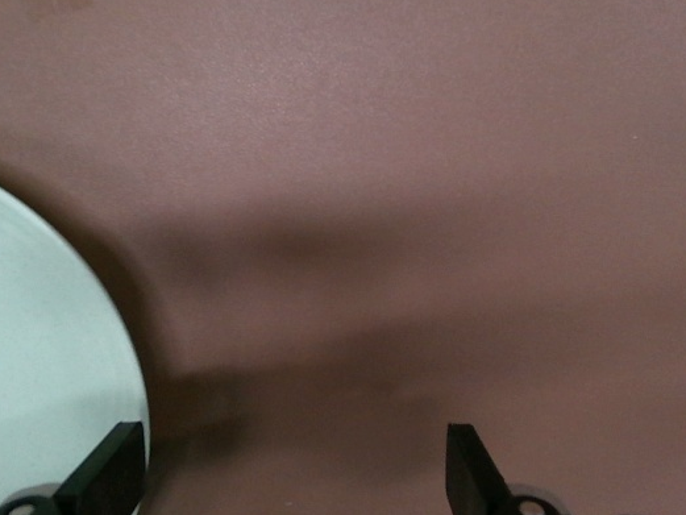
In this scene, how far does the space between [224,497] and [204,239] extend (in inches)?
4.19

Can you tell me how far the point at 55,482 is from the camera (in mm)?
192

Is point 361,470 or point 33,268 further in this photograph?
point 361,470

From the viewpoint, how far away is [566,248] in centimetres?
20.2

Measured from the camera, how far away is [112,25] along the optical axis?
171 millimetres

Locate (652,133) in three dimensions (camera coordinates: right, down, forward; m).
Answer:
(0.119, -0.048, 0.197)

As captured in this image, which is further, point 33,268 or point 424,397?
point 424,397

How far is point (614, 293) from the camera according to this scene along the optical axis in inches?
8.18

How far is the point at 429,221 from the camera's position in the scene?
0.195 meters

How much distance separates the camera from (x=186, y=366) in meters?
0.196

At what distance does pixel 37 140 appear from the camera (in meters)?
0.175

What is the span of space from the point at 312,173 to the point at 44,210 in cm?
9.8

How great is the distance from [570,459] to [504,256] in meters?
0.094

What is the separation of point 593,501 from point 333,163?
0.600 ft

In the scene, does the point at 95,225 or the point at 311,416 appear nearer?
the point at 95,225

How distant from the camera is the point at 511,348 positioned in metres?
0.208

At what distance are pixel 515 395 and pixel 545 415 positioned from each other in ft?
0.054

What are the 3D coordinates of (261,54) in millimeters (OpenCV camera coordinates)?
(-29, -72, 178)

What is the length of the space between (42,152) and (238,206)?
72 millimetres

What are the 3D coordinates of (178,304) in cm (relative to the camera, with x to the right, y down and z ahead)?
(-6.2, 1.8, 19.1)

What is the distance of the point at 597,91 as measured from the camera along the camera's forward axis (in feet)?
0.629
